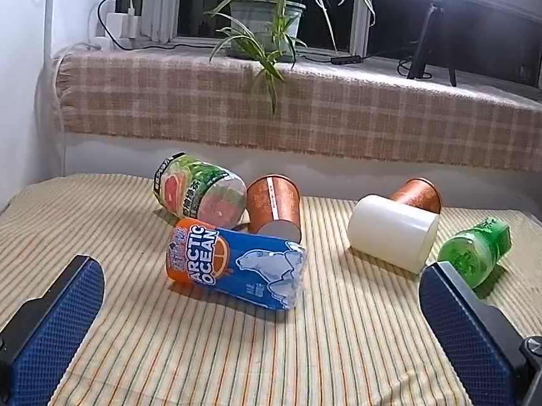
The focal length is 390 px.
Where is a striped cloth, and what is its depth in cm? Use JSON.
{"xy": [351, 112], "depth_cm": 59.3}
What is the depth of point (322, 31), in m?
1.306
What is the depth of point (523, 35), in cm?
125.6
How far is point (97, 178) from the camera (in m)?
0.585
